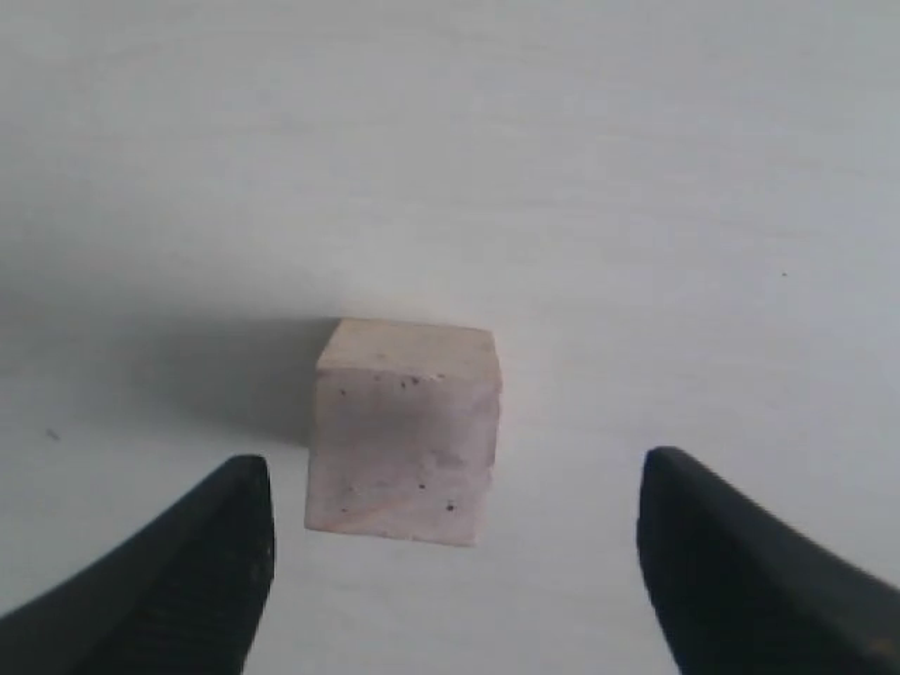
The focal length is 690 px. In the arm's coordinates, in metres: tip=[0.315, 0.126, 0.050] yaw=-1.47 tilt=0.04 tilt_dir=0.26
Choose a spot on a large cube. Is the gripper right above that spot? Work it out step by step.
Large cube: at (408, 393)
Where the gripper would land: (454, 430)
Error right in the image ≈ -0.010 m
Error up in the image ≈ 0.008 m
Image right, in the arm's axes = (cos(yaw), sin(yaw)) = (cos(-1.47), sin(-1.47)) = (0.101, -0.995)
Image up, in the arm's axes = (-sin(yaw), cos(yaw)) = (0.995, 0.101)
Move = error right * image right + error up * image up = -0.010 * (0.101, -0.995) + 0.008 * (0.995, 0.101) = (0.007, 0.011) m
New position = tip + move = (0.315, 0.126) + (0.007, 0.011) = (0.322, 0.137) m
Length of the move = sqrt(0.007^2 + 0.011^2) = 0.013 m
Lined up (within 0.02 m)? 0.013 < 0.02, so yes
